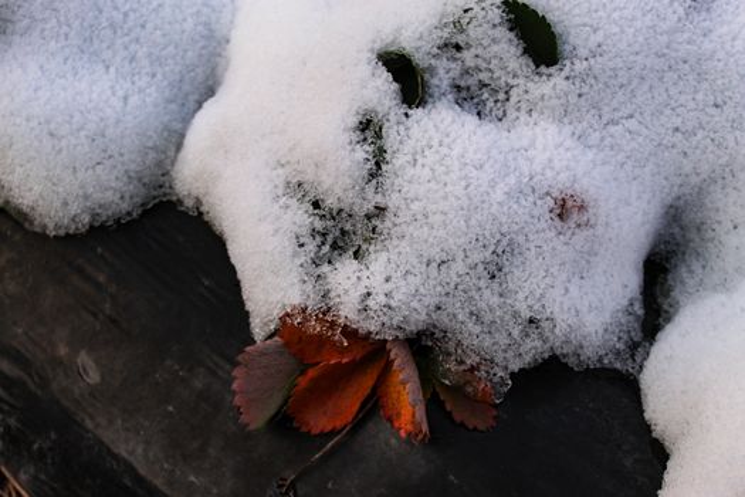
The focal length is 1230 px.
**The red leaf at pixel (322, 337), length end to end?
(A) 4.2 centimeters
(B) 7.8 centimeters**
(A)

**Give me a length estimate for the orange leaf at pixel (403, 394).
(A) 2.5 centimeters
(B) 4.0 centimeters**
(B)

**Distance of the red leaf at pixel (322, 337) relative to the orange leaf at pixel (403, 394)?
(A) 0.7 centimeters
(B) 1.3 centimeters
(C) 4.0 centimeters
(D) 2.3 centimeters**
(C)

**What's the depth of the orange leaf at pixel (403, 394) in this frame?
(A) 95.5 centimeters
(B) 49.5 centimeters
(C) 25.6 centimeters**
(B)

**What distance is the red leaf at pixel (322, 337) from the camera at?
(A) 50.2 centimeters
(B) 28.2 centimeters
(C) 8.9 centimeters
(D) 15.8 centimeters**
(A)

